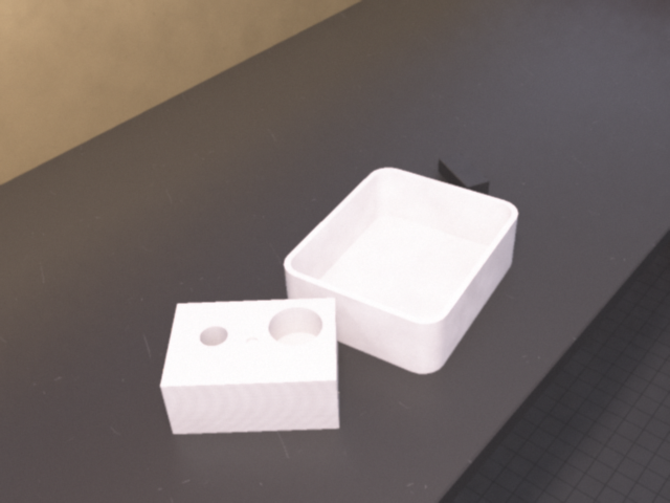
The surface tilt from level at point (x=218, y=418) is 90°.
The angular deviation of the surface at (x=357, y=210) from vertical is 0°.
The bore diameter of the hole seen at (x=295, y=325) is 2 in.
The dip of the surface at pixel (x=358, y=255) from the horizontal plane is 0°.
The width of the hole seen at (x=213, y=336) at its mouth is 1 in.
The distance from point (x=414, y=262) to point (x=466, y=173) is 6 in.
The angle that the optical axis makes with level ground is 39°.
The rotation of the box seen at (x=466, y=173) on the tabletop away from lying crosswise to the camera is 67°.
